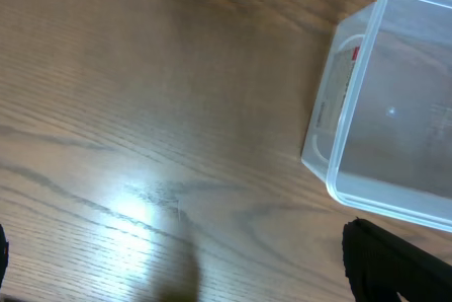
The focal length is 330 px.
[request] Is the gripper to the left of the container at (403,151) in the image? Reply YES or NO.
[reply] YES.
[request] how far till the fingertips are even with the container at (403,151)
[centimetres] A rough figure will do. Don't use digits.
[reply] Twenty-four centimetres.
